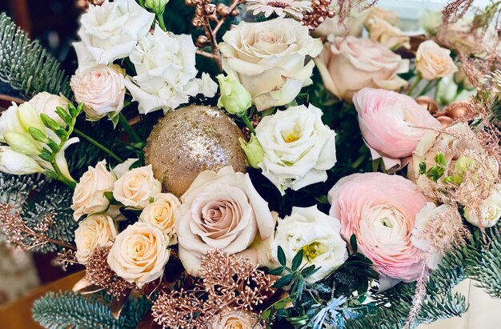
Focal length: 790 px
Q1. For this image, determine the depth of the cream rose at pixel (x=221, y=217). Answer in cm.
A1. That's 53.5 cm.

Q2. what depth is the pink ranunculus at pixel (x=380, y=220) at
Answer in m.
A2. 0.548 m, roughly.

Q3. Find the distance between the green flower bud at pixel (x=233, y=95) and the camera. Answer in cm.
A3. 54.6 cm or so.

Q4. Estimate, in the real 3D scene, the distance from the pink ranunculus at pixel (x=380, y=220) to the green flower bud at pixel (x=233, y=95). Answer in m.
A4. Roughly 0.134 m.

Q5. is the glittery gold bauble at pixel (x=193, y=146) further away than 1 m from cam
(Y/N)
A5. N

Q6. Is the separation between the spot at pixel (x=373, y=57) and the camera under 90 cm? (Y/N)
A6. Y

